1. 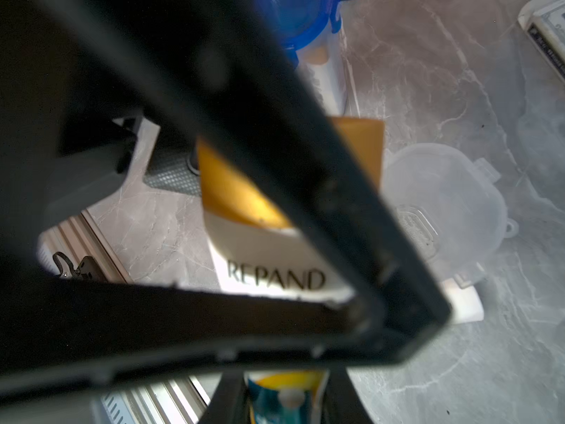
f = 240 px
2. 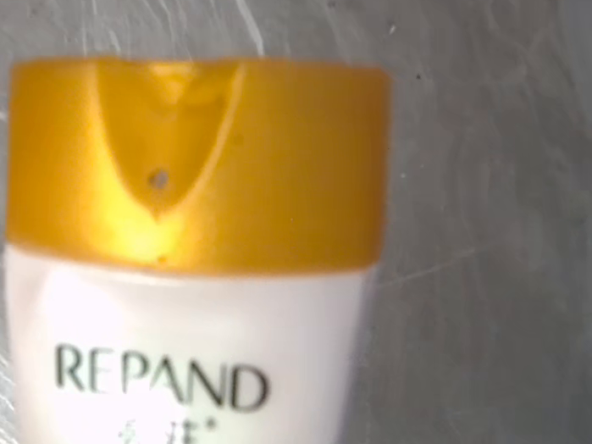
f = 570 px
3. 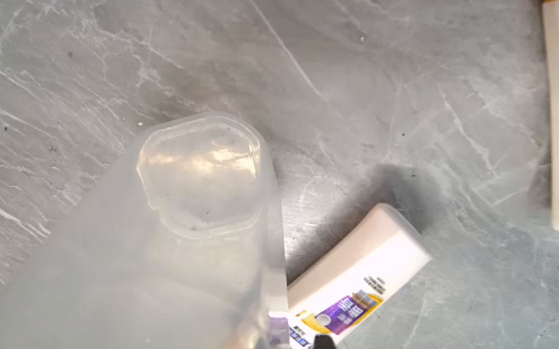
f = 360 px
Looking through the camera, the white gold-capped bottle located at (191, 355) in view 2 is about 59 millimetres away.
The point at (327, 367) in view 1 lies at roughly 47 millimetres from the camera.
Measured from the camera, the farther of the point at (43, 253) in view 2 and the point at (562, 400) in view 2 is the point at (562, 400) in view 2.
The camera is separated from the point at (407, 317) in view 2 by 181 millimetres.
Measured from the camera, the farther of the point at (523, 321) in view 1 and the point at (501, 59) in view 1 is the point at (501, 59) in view 1.
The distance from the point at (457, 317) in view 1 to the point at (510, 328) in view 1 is 42 millimetres.
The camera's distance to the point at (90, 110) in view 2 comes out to 59 millimetres.
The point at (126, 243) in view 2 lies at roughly 58 millimetres from the camera.
